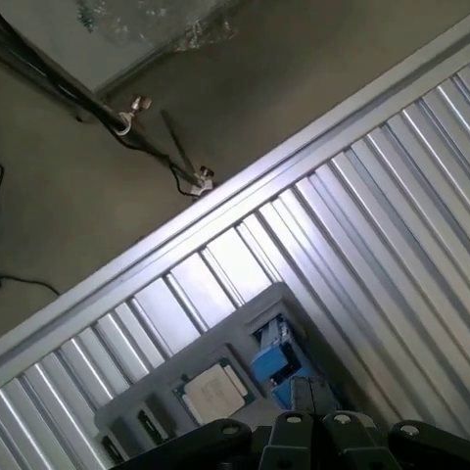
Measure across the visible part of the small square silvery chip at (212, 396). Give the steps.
Actual size ~ 4.9 cm
Endpoints: (190, 411), (239, 378)
Apparent size = sqrt((239 - 190)**2 + (411 - 378)**2) = 59 px
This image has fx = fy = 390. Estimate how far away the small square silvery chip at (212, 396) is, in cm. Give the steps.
Depth = focal length * actual size / apparent size = 390 * 4.9 / 59 = 32.4 cm
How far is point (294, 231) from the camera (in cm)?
34.8
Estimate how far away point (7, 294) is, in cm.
119.2
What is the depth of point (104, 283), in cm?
34.6
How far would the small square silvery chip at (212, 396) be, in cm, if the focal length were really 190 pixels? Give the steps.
Depth = focal length * actual size / apparent size = 190 * 4.9 / 59 = 15.8 cm
